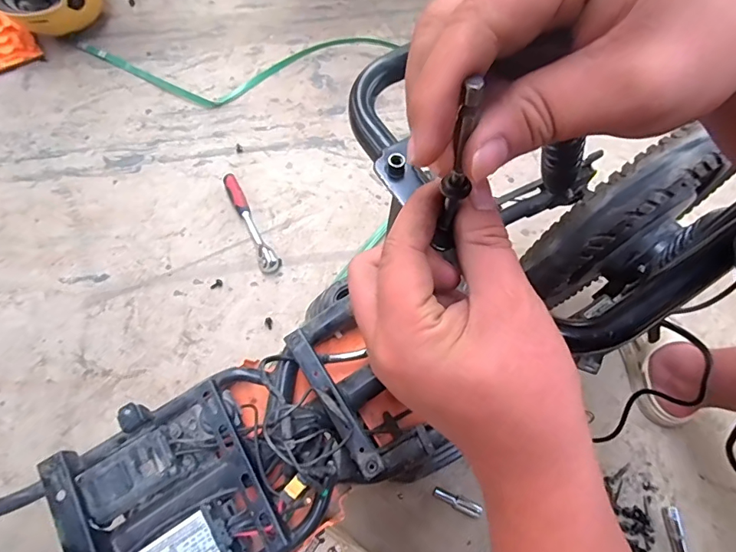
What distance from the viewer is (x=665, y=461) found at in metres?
0.773

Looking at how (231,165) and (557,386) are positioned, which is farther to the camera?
(231,165)

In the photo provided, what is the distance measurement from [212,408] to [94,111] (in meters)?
0.857

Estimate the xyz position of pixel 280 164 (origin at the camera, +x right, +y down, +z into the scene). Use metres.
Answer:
(-0.192, -0.247, 1.005)

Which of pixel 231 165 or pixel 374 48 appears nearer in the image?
pixel 231 165

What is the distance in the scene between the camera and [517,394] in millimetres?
173

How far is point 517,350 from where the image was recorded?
0.177 meters

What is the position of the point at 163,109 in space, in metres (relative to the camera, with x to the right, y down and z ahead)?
(-0.476, -0.389, 1.059)

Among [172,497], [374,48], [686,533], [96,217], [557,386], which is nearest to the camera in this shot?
[557,386]

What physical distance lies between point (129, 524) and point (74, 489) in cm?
7.1

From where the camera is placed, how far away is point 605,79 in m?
0.144

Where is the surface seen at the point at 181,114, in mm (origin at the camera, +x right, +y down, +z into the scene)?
(-434, -375, 1057)

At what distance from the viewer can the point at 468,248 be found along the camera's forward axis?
19.7cm

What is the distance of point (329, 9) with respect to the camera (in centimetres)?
123.5

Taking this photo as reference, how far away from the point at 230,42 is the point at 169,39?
6.03 inches

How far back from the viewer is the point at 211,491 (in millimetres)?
507

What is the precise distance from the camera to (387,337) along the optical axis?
184 mm

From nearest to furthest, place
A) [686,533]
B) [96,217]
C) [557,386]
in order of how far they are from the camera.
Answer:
1. [557,386]
2. [686,533]
3. [96,217]

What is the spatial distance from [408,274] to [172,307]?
0.783m

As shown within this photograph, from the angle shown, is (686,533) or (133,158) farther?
(133,158)

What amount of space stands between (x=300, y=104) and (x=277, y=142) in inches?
5.00

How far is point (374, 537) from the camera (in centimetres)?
70.4

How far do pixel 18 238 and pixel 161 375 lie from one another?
16.90 inches
